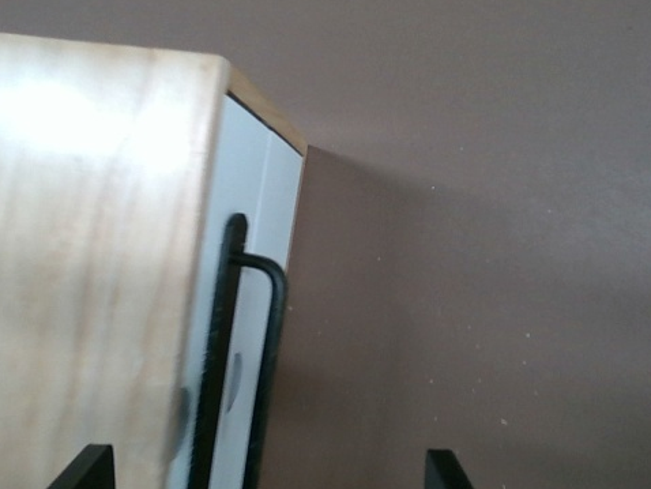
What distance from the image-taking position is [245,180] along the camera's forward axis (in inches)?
11.25

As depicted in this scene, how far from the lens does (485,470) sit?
0.412 meters

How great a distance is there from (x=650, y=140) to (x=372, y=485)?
1.117ft

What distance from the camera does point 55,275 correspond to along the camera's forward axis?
0.789 ft

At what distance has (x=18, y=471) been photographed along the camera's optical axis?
9.59 inches

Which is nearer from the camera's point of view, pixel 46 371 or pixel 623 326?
pixel 46 371

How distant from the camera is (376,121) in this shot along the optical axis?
0.432 meters

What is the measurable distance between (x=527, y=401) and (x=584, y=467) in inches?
2.59

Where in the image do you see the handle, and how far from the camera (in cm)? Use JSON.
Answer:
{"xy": [259, 397], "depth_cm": 27.2}

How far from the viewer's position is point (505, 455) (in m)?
0.409

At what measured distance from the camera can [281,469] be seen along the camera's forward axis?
1.436 feet

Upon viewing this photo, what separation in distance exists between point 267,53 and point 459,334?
278 millimetres

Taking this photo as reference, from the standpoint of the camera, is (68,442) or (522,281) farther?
(522,281)

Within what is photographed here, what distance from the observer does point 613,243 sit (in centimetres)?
40.2

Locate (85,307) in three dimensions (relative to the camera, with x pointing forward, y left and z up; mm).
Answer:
(238, 111, -29)

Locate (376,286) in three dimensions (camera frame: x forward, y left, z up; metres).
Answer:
(0.429, -0.041, -0.035)

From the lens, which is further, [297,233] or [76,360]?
[297,233]

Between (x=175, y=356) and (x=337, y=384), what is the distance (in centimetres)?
22.5
